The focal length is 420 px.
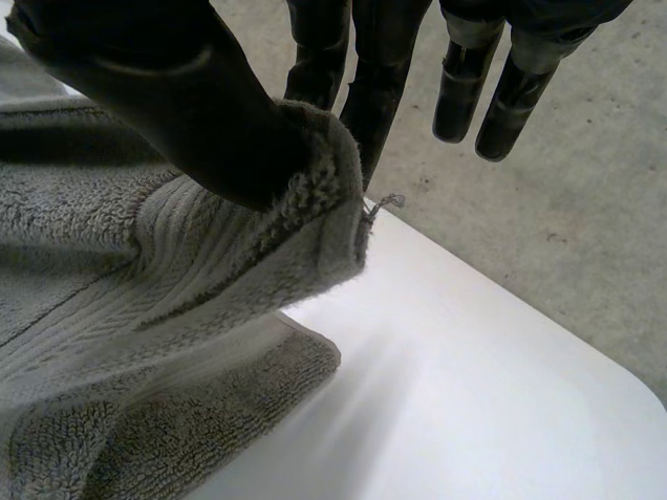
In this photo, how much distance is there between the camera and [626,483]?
1.249 feet

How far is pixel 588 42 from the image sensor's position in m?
0.53

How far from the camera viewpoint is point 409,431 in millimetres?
311

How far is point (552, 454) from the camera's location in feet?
1.20

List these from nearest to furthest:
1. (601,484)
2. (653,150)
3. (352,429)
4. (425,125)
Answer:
1. (352,429)
2. (601,484)
3. (653,150)
4. (425,125)

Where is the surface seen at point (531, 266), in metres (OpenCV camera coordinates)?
(0.301, 0.026, 0.628)

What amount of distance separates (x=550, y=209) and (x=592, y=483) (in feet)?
1.20

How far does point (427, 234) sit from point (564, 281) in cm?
21.5

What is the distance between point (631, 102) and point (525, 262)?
0.25 metres

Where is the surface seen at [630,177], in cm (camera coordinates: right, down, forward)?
(39.6, -9.7, 54.7)

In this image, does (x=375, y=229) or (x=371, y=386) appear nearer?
(x=371, y=386)

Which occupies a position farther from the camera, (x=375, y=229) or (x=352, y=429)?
(x=375, y=229)

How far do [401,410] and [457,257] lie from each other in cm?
39.2

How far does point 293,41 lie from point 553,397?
25.89 inches

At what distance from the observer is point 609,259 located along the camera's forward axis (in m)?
0.58

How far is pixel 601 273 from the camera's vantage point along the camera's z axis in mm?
589

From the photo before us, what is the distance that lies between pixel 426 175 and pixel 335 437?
48.1 cm

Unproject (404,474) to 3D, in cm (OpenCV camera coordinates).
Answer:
(4.8, 15.1, 27.8)

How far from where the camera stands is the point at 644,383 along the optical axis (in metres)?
0.60

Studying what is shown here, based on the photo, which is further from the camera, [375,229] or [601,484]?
[375,229]

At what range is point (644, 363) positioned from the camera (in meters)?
0.59

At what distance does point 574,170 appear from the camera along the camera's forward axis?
1.881 feet

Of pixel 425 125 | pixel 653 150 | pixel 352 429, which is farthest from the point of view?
pixel 425 125
